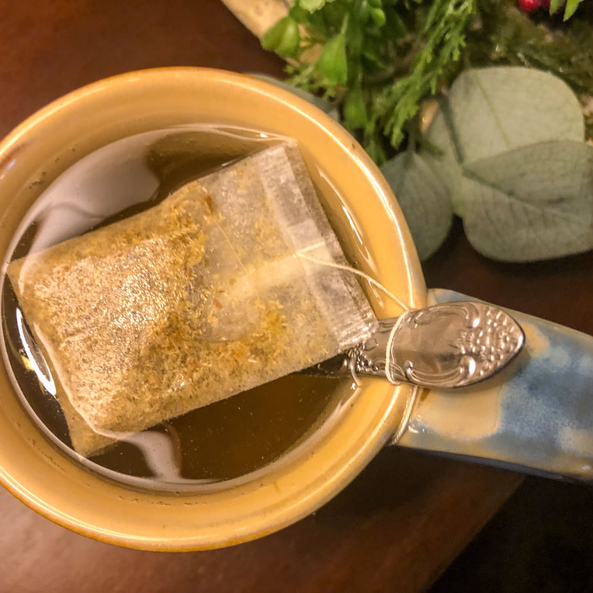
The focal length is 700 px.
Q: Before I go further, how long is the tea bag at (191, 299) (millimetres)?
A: approximately 66 mm
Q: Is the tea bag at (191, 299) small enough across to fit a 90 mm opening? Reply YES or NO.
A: YES
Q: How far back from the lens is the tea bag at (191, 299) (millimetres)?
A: approximately 148 mm
